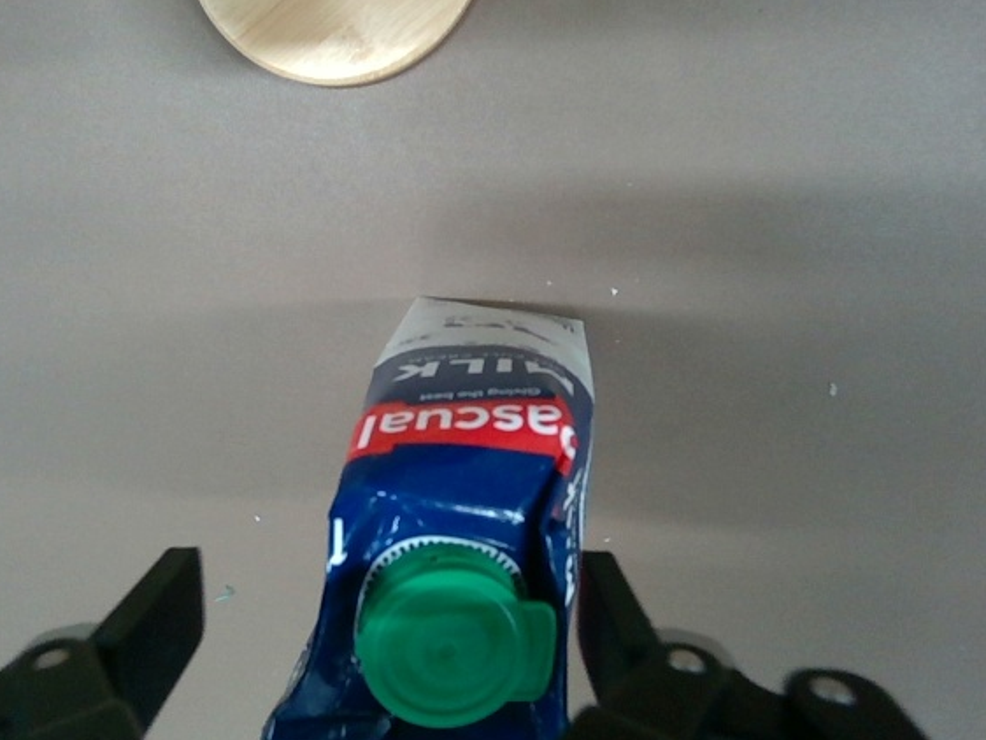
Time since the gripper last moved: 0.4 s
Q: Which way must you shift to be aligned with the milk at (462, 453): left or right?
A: right
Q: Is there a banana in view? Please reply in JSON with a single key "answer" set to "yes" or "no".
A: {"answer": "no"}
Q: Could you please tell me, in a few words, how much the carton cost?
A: Can't tell from the photo.
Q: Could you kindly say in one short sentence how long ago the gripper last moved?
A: The gripper last moved 0.4 s ago.
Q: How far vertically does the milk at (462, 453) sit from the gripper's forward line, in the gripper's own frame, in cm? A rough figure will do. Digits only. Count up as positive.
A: 4
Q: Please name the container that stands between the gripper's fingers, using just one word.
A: Carton
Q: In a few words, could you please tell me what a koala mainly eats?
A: Mostly eucalyptus leaves.
